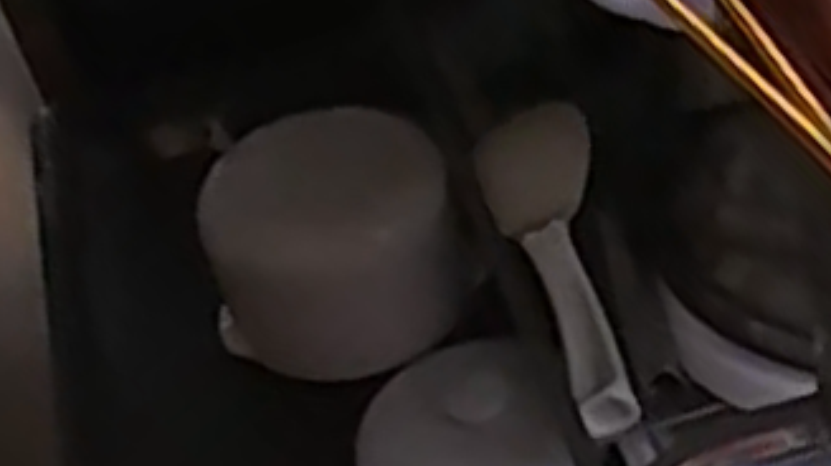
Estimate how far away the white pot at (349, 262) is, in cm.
76.5
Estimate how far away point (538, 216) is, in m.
0.693
